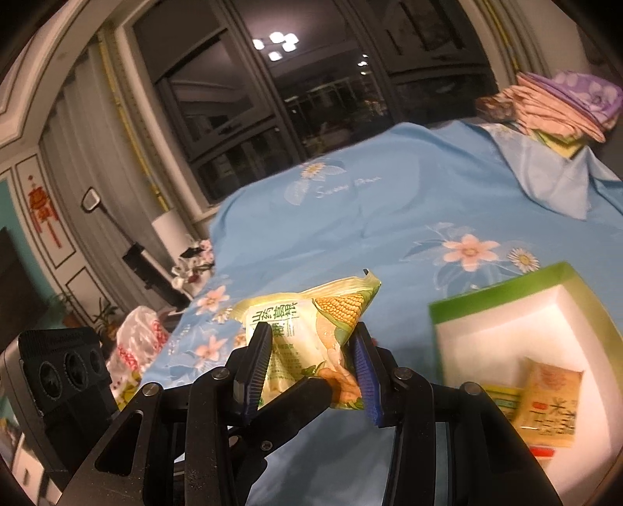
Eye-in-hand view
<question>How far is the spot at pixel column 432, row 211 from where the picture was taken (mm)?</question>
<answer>513 millimeters</answer>
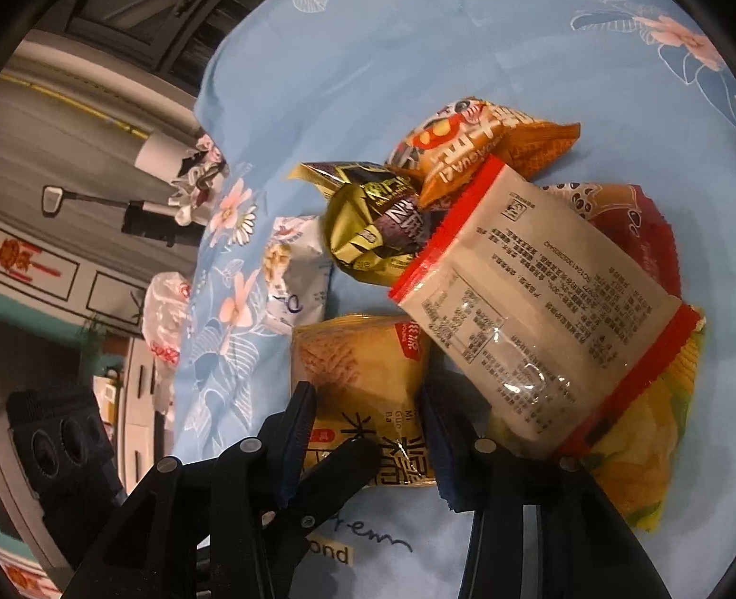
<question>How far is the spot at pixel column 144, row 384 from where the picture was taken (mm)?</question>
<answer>1488 millimeters</answer>
